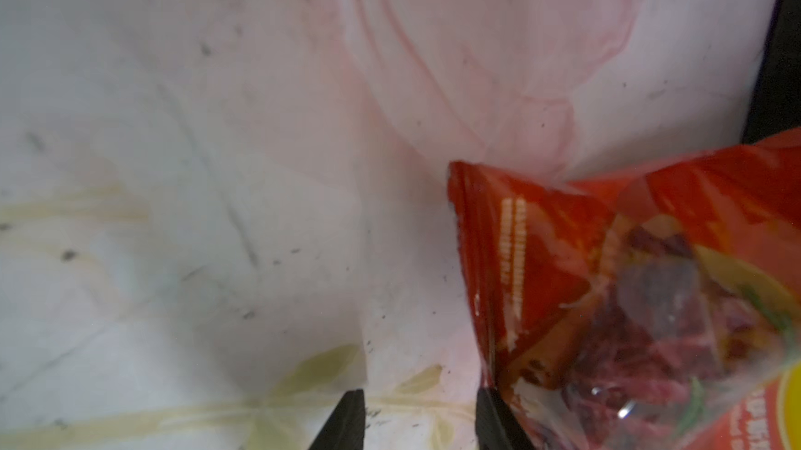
Depth aside, aligning with the red-orange bag seen at (598, 335) needs a move of 41mm right and 37mm up.
